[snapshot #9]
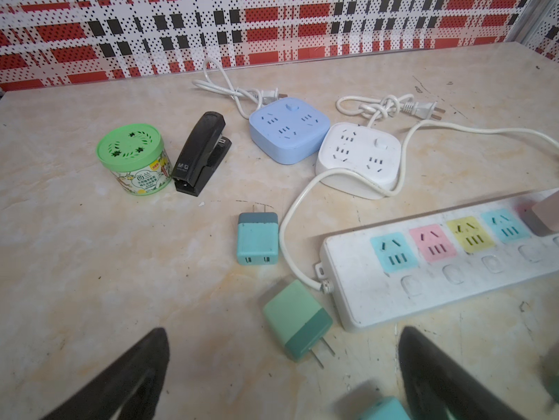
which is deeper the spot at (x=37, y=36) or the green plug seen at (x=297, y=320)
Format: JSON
{"answer": "spot at (x=37, y=36)"}
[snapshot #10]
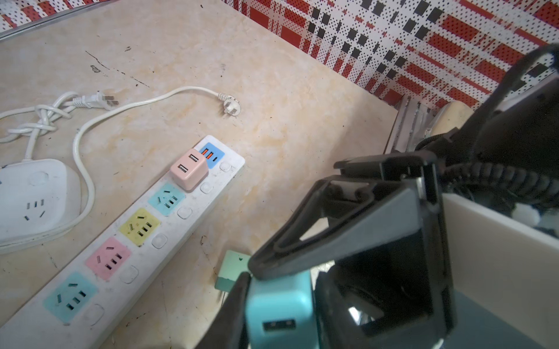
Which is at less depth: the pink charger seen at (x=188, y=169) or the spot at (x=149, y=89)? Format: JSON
{"answer": "pink charger seen at (x=188, y=169)"}
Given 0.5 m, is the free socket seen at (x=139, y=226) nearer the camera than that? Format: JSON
{"answer": true}
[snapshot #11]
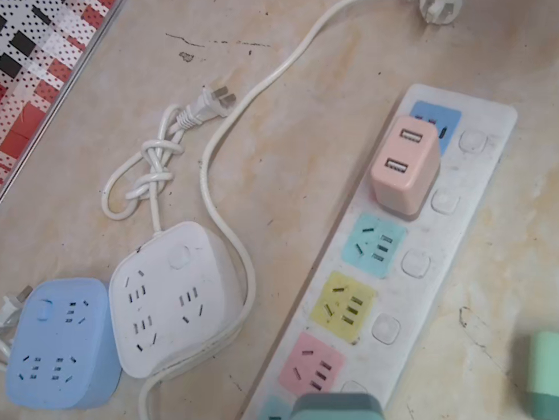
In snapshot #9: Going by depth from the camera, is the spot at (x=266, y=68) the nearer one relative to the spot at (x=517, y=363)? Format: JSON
{"answer": false}
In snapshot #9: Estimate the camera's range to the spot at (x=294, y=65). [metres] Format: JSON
{"answer_m": 0.494}
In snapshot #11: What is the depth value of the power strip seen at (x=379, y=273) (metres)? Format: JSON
{"answer_m": 0.233}
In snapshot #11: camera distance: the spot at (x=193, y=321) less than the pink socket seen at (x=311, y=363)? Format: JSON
{"answer": false}
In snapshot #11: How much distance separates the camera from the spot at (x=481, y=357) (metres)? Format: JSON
{"answer_m": 0.214}
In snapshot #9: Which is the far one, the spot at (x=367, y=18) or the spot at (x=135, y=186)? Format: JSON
{"answer": "spot at (x=367, y=18)"}
